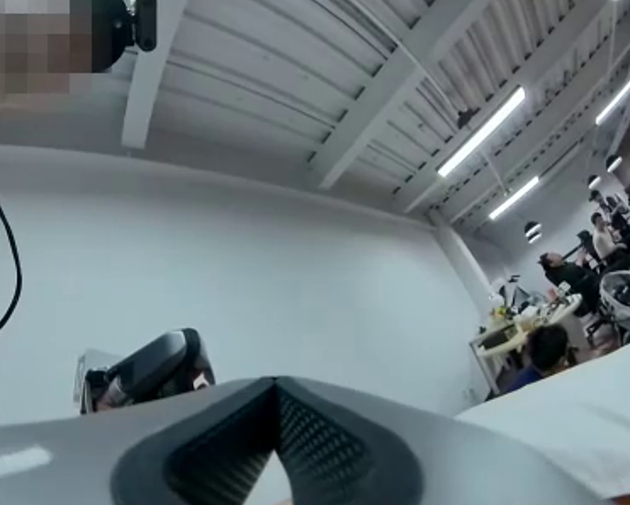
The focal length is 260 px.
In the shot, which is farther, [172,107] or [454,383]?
[454,383]

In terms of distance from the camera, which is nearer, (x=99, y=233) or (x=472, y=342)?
(x=99, y=233)

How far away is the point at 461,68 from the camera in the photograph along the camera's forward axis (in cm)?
220.0

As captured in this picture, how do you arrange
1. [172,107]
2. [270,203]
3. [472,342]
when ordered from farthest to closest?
[472,342] → [270,203] → [172,107]

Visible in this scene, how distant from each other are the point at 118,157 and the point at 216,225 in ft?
2.568

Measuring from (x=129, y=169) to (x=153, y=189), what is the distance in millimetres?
214

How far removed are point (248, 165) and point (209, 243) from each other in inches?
33.56

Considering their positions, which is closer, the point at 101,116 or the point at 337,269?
the point at 101,116

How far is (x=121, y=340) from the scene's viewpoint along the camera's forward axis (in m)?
0.893

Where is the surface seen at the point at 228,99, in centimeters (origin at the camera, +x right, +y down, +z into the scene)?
(-61.5, -114.8, 166.4)

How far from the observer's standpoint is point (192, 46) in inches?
48.83

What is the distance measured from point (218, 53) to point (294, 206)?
1379 mm

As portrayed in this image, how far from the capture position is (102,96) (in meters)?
1.177

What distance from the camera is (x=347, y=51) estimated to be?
1.704m

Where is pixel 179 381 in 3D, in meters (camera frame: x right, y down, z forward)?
(-0.116, 0.115, 0.191)

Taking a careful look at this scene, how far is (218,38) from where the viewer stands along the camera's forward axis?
126.7cm

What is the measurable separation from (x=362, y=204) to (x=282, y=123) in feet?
4.407

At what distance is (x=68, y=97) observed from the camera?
104.7cm

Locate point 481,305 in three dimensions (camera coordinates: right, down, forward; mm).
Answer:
(2788, 860, 3950)

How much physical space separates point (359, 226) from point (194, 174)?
72.59 inches

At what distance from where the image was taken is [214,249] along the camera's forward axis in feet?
4.937

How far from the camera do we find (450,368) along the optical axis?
2.406 metres

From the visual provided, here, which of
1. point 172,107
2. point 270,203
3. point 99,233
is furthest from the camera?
point 270,203
